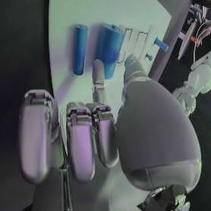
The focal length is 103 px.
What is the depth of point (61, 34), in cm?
9.7
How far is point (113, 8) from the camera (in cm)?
13.1
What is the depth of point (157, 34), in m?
0.294
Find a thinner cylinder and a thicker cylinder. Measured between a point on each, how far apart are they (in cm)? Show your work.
Thinner cylinder: at (81, 48), depth ≈ 10.6 cm
Thicker cylinder: at (110, 43), depth ≈ 12.2 cm
Gap in the image plane ≈ 3.2 cm
Depth gap = 12.2 - 10.6 = 1.6 cm
Total distance = sqrt(gap in the image plane^2 + depth gap^2) = sqrt(3.2^2 + 1.6^2) = 3.6 cm
